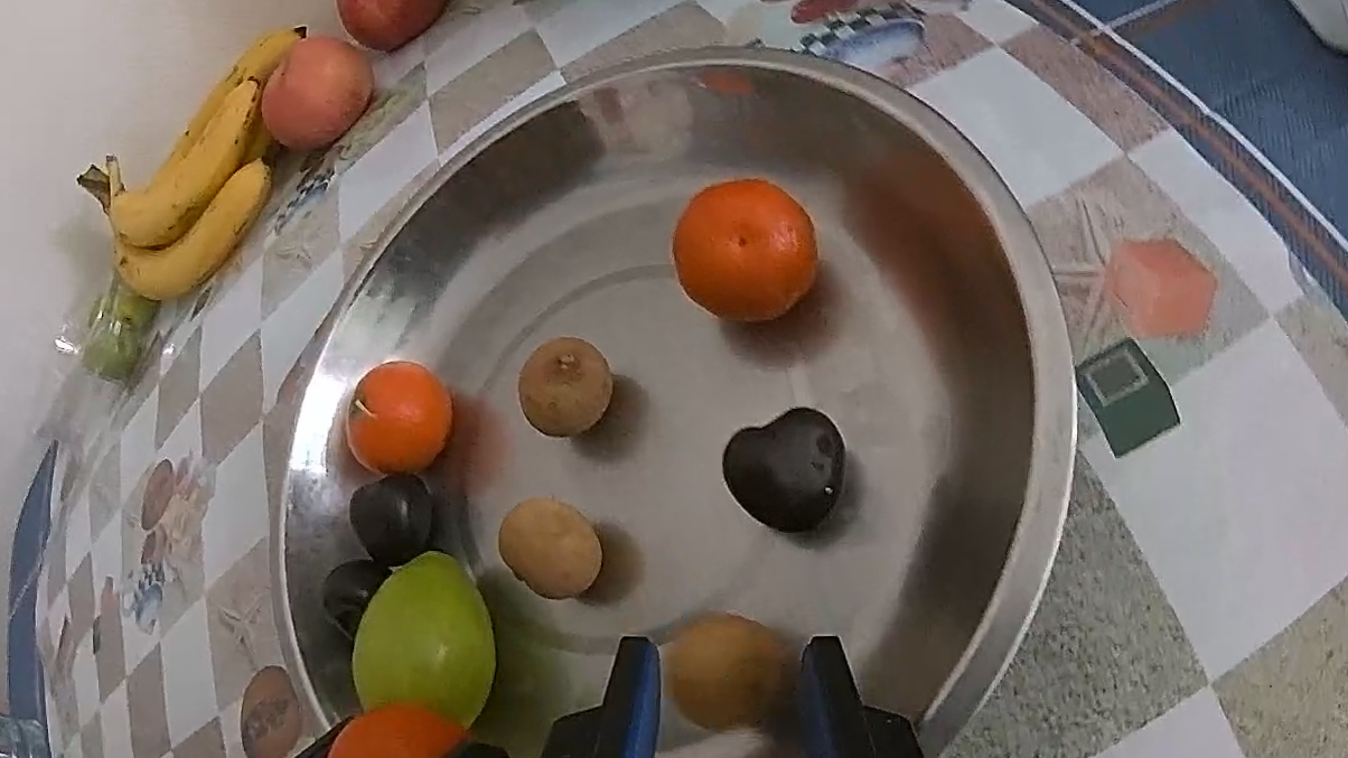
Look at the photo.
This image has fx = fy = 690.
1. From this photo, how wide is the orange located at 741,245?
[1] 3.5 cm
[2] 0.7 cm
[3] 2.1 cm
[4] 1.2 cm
1
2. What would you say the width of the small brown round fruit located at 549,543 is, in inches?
1.1 in
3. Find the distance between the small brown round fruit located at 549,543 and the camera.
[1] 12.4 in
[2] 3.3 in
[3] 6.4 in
3
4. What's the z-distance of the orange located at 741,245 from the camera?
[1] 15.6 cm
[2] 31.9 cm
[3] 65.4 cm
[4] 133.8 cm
1
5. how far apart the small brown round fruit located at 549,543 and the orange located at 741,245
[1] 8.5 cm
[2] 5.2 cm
1
